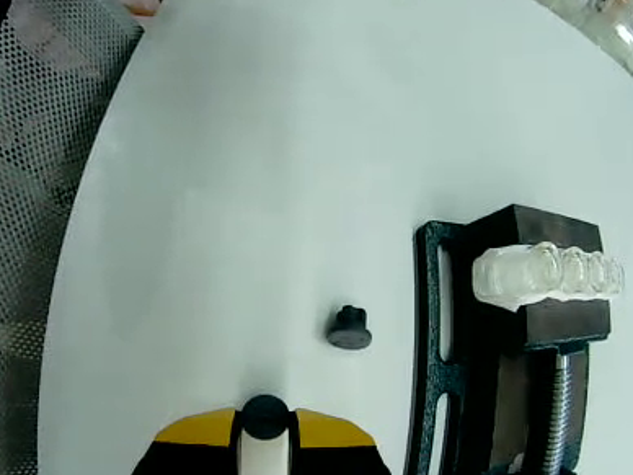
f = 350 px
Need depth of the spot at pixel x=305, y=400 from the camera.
Roughly 0.134 m.
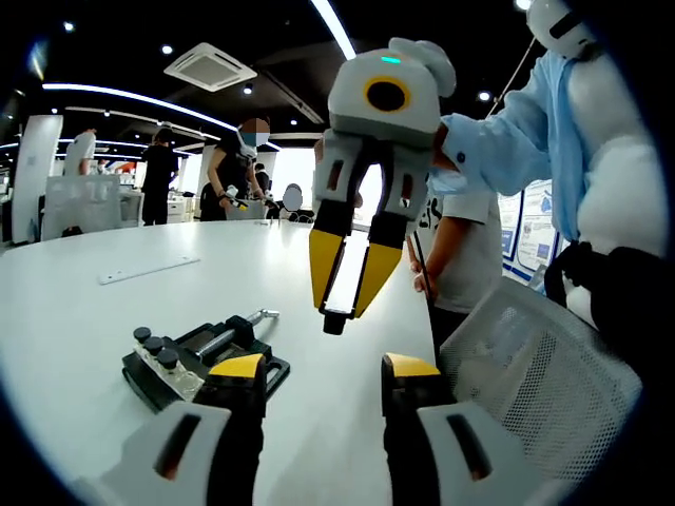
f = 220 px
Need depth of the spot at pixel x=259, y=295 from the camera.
Roughly 0.404 m.
